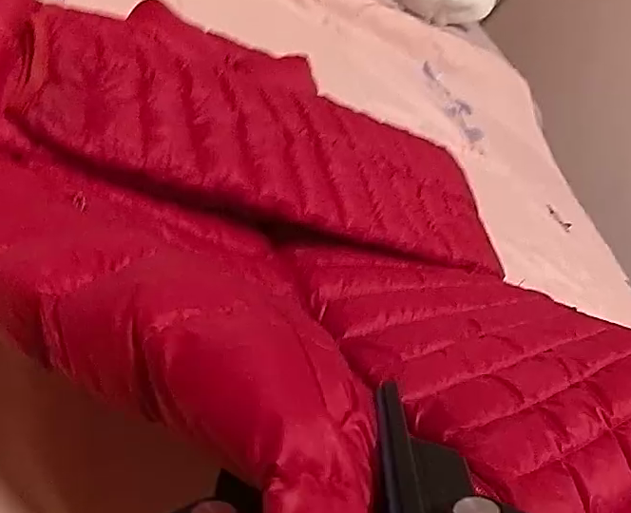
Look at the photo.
point x=598, y=196 z distance from camera ... 1356 millimetres
which farther point x=138, y=142 or point x=624, y=76 ... point x=624, y=76
est. distance point x=624, y=76 to point x=598, y=196 ... 334 millimetres
farther from lens, point x=230, y=56 or point x=377, y=73 ... point x=377, y=73
point x=116, y=425 distance from point x=230, y=56 ... 274 millimetres
point x=116, y=425 camera depth ... 253 millimetres
point x=356, y=229 to point x=377, y=73 straight line ... 488 millimetres
